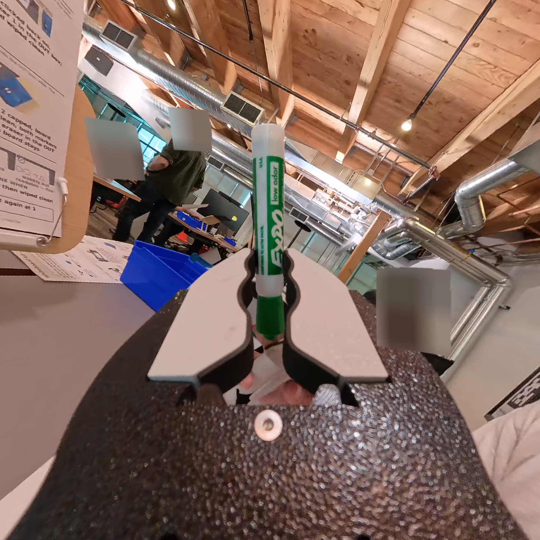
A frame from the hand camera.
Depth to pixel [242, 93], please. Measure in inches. 172.8 in
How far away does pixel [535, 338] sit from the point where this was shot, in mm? 2461 mm
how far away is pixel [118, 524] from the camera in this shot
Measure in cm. 3.7 cm
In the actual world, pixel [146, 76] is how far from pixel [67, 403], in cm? 600.7 cm
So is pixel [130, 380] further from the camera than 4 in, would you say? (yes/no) No
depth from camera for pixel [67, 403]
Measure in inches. 9.1 in
